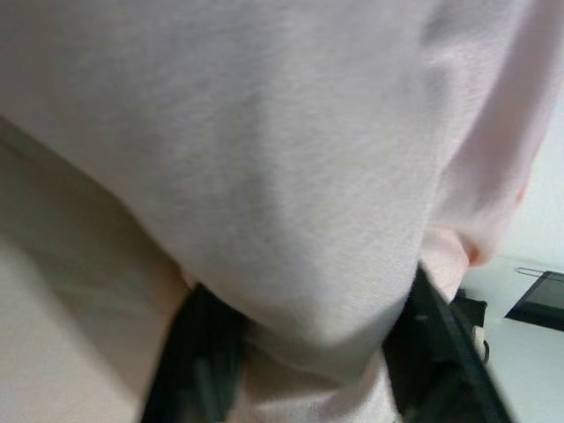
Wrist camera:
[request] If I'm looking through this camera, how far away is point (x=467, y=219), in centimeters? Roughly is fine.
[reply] 11 cm from the camera.
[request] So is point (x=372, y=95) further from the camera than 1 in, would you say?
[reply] yep
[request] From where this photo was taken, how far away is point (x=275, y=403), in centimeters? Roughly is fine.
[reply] 8 cm, roughly.
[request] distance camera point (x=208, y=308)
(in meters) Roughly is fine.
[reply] 0.07 m, roughly.
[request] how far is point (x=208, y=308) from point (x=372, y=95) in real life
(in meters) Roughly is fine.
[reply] approx 0.05 m
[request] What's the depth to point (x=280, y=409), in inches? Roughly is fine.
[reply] Its depth is about 3 in.
